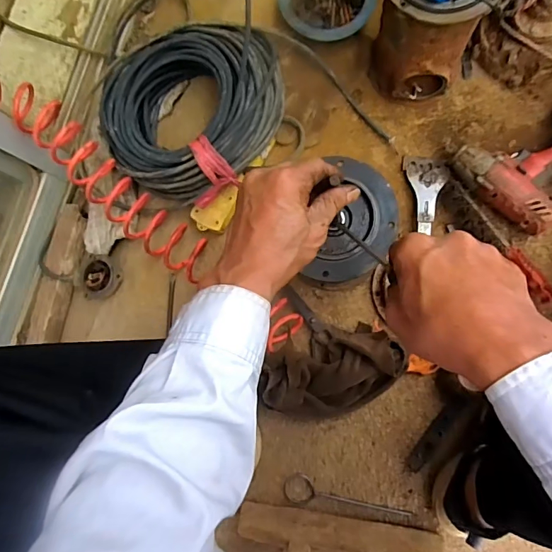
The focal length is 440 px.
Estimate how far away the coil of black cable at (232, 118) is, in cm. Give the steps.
Opposite edges: (98, 113), (283, 113)
Physical size ≈ 28.1 cm
Size in the image = 283 - 98 = 185 px
Depth = focal length × physical size / size in the image = 440 × 28.1 / 185 = 66.8 cm
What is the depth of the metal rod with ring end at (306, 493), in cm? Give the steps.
Opposite edges: (292, 474), (409, 515)
Physical size ≈ 18.1 cm
Size in the image = √((409 - 292)² + (515 - 474)²) = 124 px
Depth = focal length × physical size / size in the image = 440 × 18.1 / 124 = 64.2 cm
